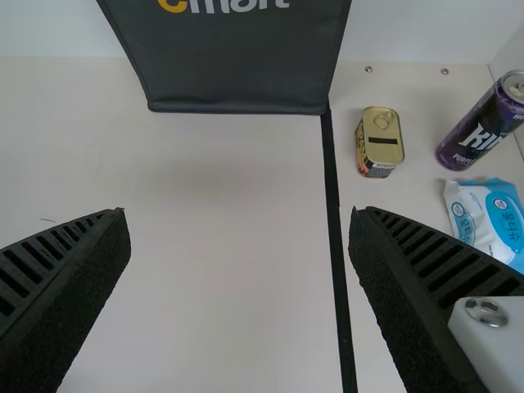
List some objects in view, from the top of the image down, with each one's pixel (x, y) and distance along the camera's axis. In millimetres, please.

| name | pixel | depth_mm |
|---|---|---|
| black emart bag | [189, 56] | 434 |
| purple drink can | [500, 110] | 382 |
| gold tin can | [379, 148] | 460 |
| blue white wipes pack | [487, 216] | 412 |

